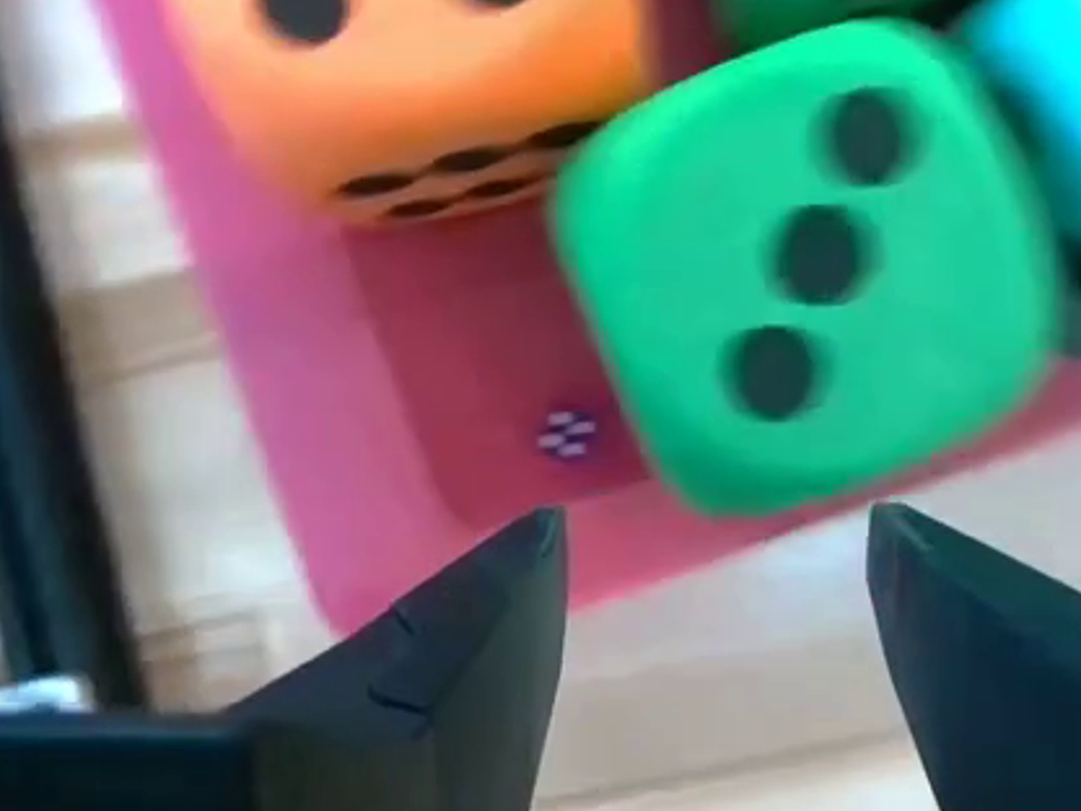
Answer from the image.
> If the photo were cut along a vertical line running between the orange die at (418, 45) and the green die at (804, 234), which piece would hold the green die at (804, 234), the right or left one?
Right.
> In the picture, is moving to the green die at (804, 234) from the centre a move towards or away from the right edge?
Towards.
